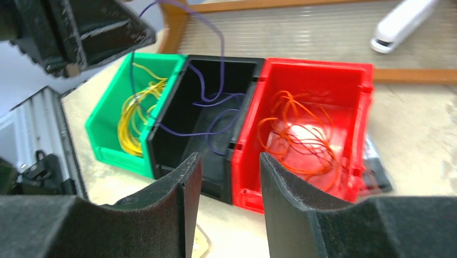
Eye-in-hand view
Q: Are the gripper fingertips closer than 60 centimetres to the green bin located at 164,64? (yes/no)
A: Yes.
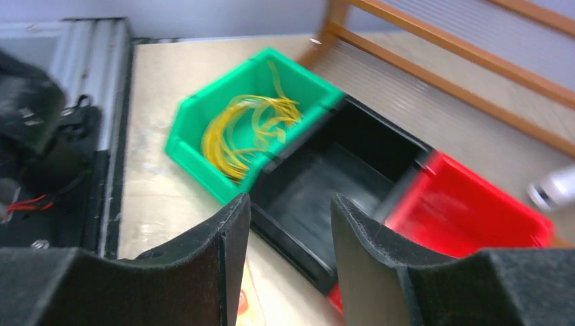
Q: Are the gripper fingertips closer than 80 centimetres to the white bottle? (yes/no)
A: Yes.
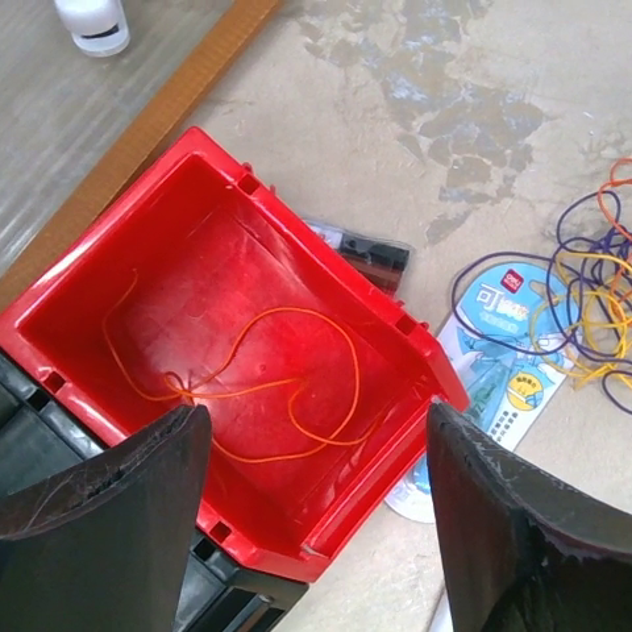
Q: Are the gripper fingertips closer than 15 centimetres to the white bottle located at 98,33? (yes/no)
A: No.
